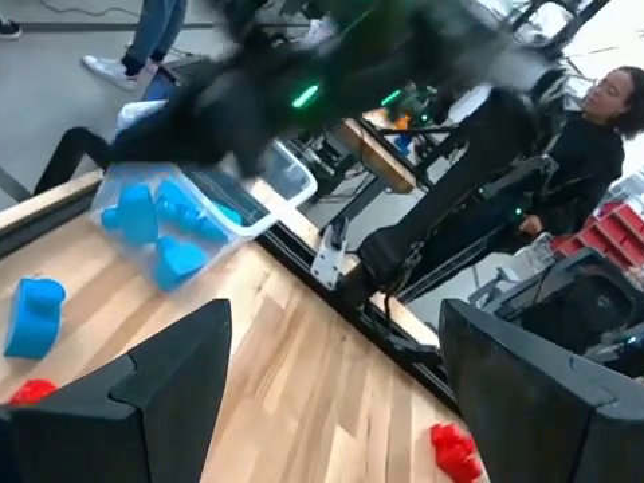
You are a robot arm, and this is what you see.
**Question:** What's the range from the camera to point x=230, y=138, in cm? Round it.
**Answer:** 25 cm

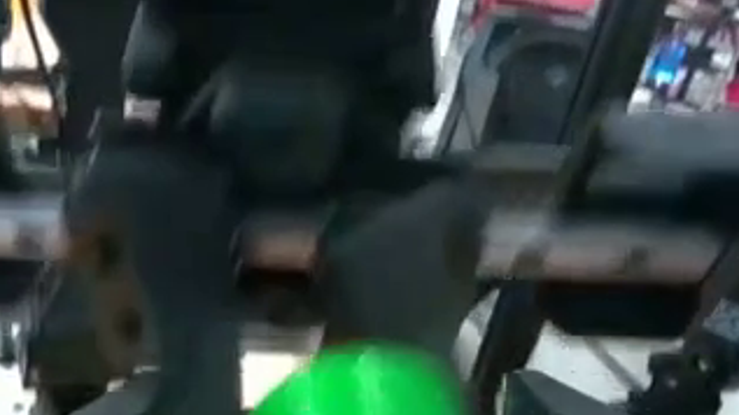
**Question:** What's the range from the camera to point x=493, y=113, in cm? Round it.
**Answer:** 209 cm

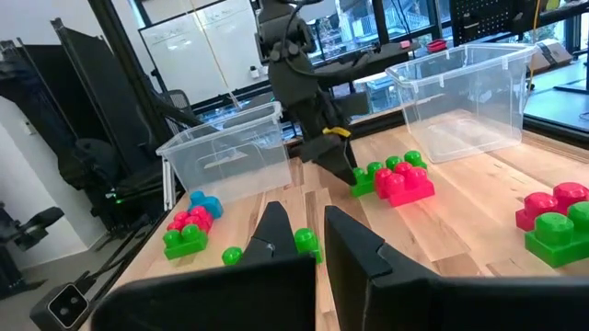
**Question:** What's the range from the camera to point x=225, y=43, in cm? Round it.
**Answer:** 313 cm

